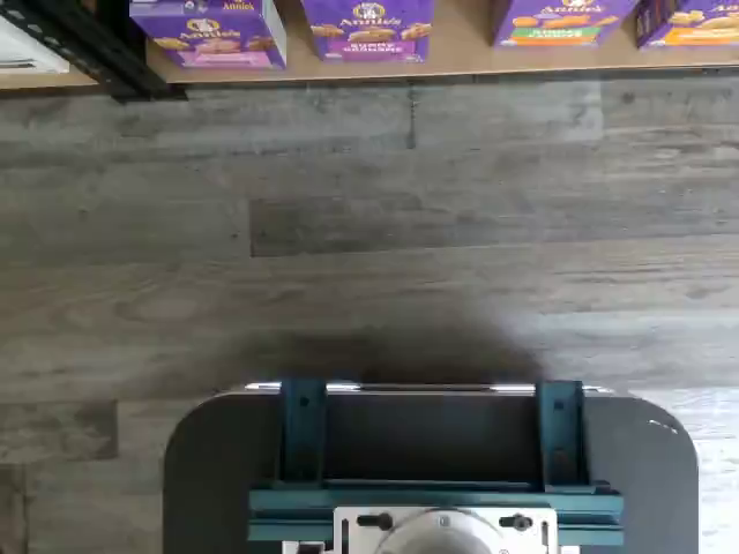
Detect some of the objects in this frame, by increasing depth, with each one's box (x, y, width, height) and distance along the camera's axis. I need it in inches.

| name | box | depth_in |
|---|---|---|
| purple snack box | [129, 0, 157, 68] | 30.6 |
| purple snack box | [303, 0, 130, 62] | 31.7 |
| wooden shelf | [148, 0, 591, 83] | 36.2 |
| wooden shelf | [0, 67, 98, 23] | 36.3 |

